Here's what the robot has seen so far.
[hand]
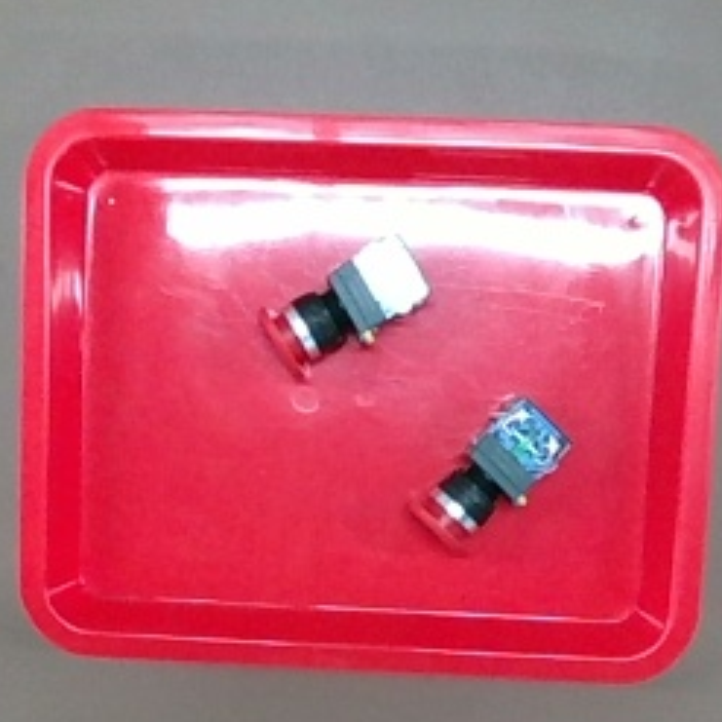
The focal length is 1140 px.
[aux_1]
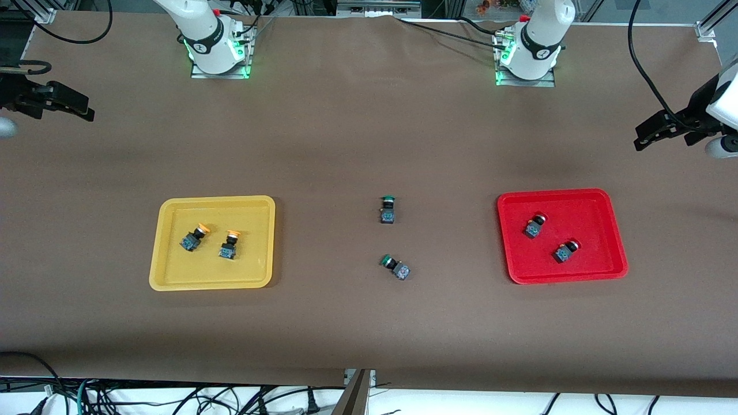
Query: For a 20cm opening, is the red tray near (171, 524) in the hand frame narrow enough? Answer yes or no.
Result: no
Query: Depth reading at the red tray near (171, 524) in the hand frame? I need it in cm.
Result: 57.8cm
